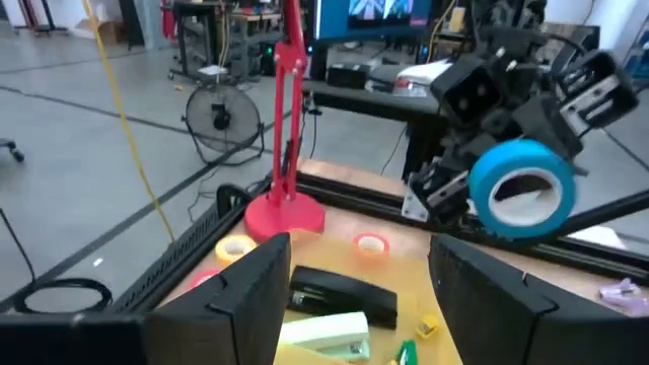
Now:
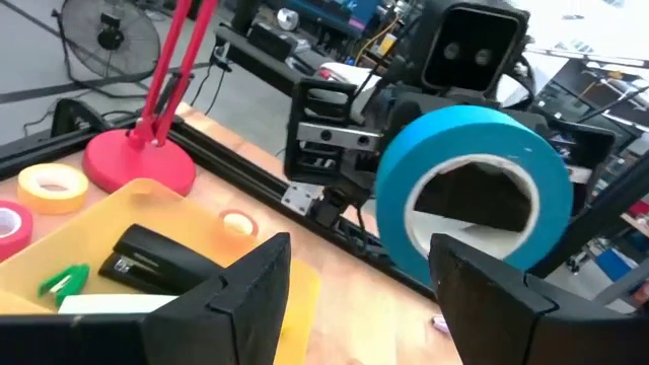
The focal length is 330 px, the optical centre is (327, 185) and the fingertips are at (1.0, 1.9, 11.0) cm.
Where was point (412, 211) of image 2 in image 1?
[494, 203]
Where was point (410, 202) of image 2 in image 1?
[490, 200]
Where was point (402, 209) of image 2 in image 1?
[487, 205]
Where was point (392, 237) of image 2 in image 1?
[489, 222]
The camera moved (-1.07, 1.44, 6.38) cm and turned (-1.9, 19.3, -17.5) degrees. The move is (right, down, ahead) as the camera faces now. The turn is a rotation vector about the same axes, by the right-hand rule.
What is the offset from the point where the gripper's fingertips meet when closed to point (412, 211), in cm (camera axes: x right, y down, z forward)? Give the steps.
Same point in image 1: (494, 203)
Lens distortion: small
Corrected for the turn = (494, 203) rotated by (1.9, -19.3, 17.5) degrees = (362, 219)
Parallax in x = 362 - 412 = -50 px
Pixels from centre = 362 - 327 = 35 px
Depth = (focal length * move right - pixels from centre * move ahead) / parallax = (330 * (-1.07) - 35 * 6.38) / (-50) = (-353.1 - 223.3) / (-50) = -576.4 / (-50) = 11.5 cm
Right of the camera = (x - centre x) * depth / focal length = (412 - 327) * 11.5 / 330 = 3.0 cm
Down from the camera = (y - centre y) * depth / focal length = (211 - 185) * 11.5 / 330 = 0.9 cm
From the fingertips = (right, down, depth) - fingertips = (3.0, 0.9, 11.5) - (1.0, 1.9, 11.0) = (2.0, -1.0, 0.5) cm
Between the fingers? maybe
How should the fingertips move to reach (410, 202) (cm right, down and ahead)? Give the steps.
Same point in image 1: (490, 200)
Lens distortion: small
Corrected for the turn = (490, 200) rotated by (1.9, -19.3, 17.5) degrees = (360, 216)
Parallax in x = 360 - 410 = -50 px
Pixels from centre = 360 - 327 = 33 px
Depth = (focal length * move right - pixels from centre * move ahead) / parallax = (330 * (-1.07) - 33 * 6.38) / (-50) = (-353.1 - 210.54) / (-50) = -563.64 / (-50) = 11.3 cm
Right of the camera = (x - centre x) * depth / focal length = (410 - 327) * 11.3 / 330 = 2.8 cm
Down from the camera = (y - centre y) * depth / focal length = (202 - 185) * 11.3 / 330 = 0.6 cm
From the fingertips = (right, down, depth) - fingertips = (2.8, 0.6, 11.3) - (1.0, 1.9, 11.0) = (1.8, -1.3, 0.3) cm
Between the fingers? maybe
